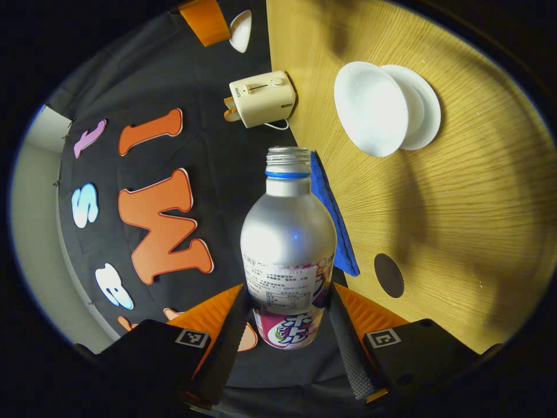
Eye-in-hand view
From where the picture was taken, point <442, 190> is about 105 mm away.
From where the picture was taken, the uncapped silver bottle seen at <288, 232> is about 90 mm away.
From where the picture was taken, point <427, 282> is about 141 mm away.
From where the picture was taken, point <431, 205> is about 124 mm away.
